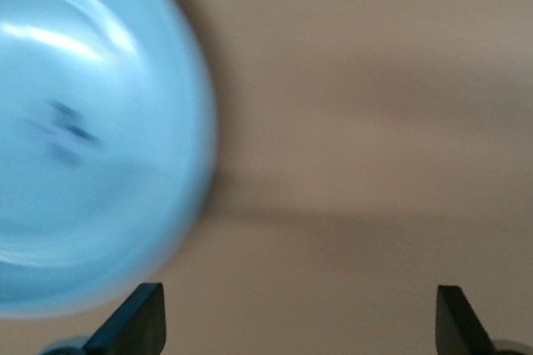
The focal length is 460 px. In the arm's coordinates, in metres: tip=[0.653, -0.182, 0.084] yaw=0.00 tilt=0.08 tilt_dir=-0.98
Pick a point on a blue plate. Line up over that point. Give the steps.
Blue plate: pixel (81, 108)
Spot straight below the gripper: (302, 225)
Offset right in the picture ≈ -0.110 m
Offset up in the picture ≈ 0.068 m
Picture right, in the arm's axes = (cos(yaw), sin(yaw)) = (cos(0.00), sin(0.00)) = (1.000, 0.000)
Picture up, in the arm's axes = (-sin(yaw), cos(yaw)) = (0.000, 1.000)
Move = offset right · picture right + offset up · picture up = -0.110 · (1.000, 0.000) + 0.068 · (0.000, 1.000) = (-0.110, 0.068) m
New position = tip + move = (0.653, -0.182) + (-0.110, 0.068) = (0.543, -0.114) m
Distance to move = √((-0.110)² + 0.068²) = 0.129 m
Lined up already (within 0.02 m)? 0.129 ≥ 0.02, so no
